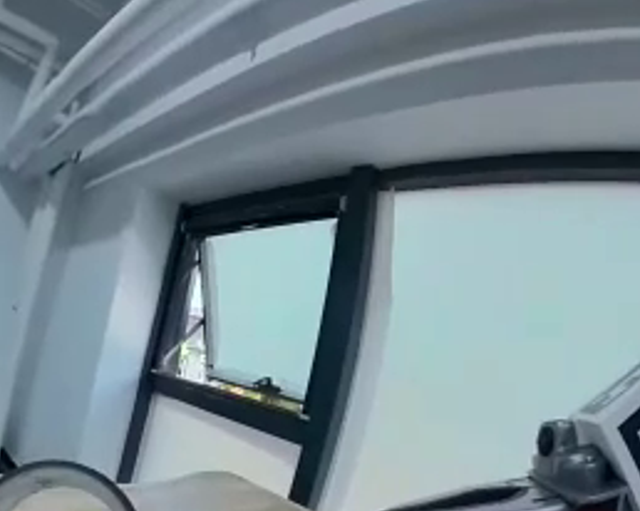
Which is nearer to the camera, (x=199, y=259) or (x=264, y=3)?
(x=264, y=3)

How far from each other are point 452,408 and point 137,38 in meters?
1.493

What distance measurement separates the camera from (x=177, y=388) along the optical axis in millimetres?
1510

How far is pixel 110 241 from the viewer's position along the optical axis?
1.664 meters

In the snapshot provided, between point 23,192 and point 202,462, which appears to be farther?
point 23,192

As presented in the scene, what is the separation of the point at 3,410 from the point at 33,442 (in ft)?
0.864

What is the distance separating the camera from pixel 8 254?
6.129 ft

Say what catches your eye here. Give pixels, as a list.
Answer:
- thin silver ring (65, 494)

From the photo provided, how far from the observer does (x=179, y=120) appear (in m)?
1.589

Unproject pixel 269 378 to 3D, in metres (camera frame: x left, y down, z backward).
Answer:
(0.210, 0.562, -1.704)

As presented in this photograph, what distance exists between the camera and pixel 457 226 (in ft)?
4.330

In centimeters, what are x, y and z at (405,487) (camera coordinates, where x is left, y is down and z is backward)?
(-31.0, 67.2, -108.6)

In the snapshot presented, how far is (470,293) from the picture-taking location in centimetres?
123.3

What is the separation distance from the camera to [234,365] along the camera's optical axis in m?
1.816

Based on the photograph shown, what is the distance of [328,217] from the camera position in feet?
4.934

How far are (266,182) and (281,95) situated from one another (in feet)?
1.200

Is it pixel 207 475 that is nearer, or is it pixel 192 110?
pixel 207 475

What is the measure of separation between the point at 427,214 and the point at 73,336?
1671mm
